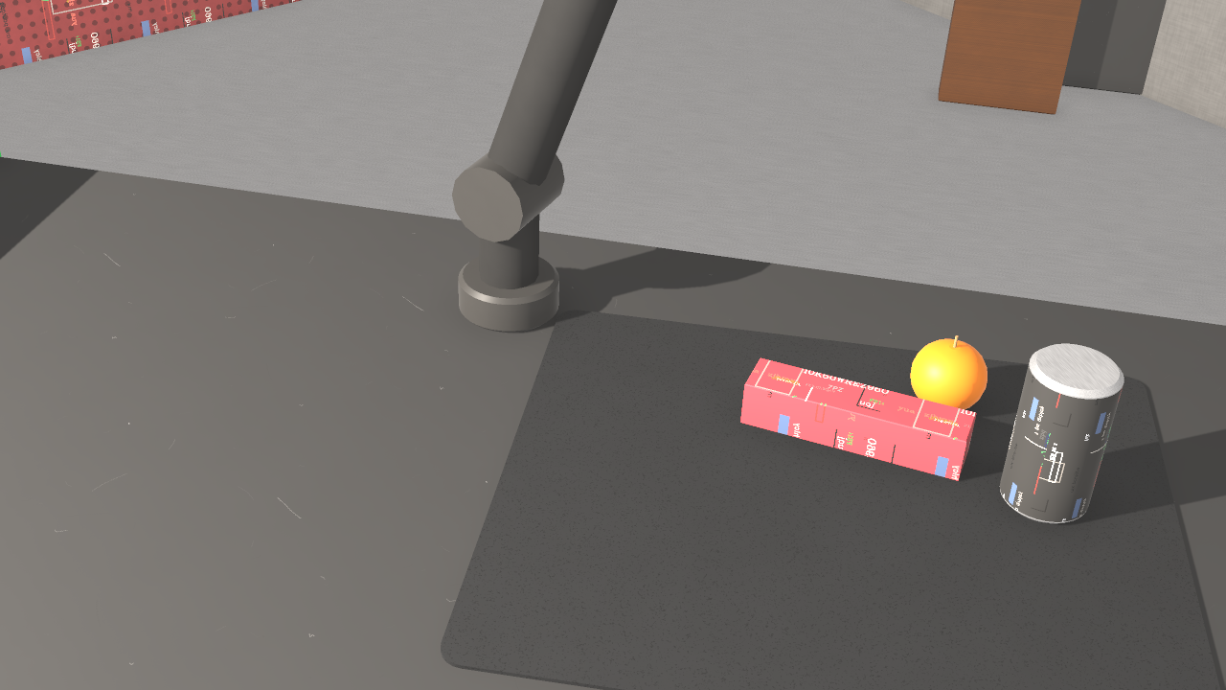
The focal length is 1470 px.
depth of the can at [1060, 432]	103.9 centimetres
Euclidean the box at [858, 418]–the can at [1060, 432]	15.7 centimetres
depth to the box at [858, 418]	113.0 centimetres
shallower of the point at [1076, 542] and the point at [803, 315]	The point at [1076, 542]
